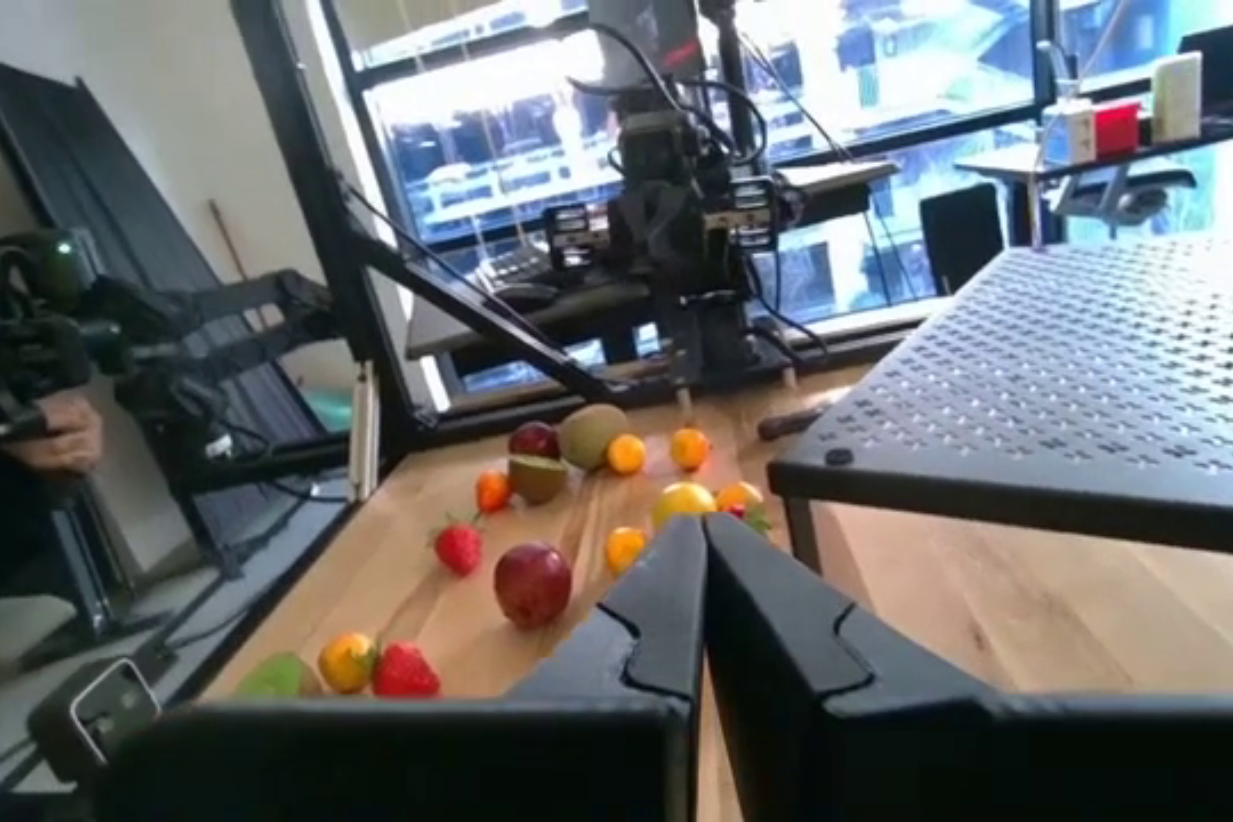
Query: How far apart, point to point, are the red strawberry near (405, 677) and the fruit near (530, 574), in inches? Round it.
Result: Estimated: 3 inches.
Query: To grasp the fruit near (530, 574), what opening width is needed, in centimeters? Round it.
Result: About 5 centimeters across.
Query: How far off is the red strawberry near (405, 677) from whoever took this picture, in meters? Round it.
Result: I'd say 0.39 meters.
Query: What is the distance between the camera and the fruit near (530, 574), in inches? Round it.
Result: Around 17 inches.
